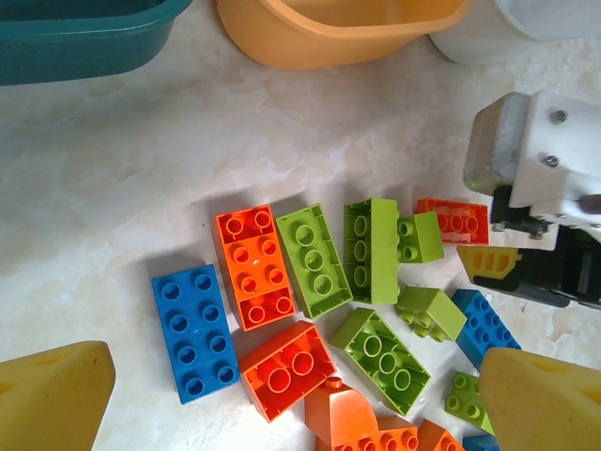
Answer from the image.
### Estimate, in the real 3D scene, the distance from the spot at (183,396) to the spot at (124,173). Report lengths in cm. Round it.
12 cm or so.

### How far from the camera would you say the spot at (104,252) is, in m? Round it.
Estimated at 0.19 m.

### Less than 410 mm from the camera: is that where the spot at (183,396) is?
yes

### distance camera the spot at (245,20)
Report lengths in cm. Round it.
Approximately 19 cm.

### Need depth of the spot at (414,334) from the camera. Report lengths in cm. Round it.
It's roughly 26 cm from the lens.

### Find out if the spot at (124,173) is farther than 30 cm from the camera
no

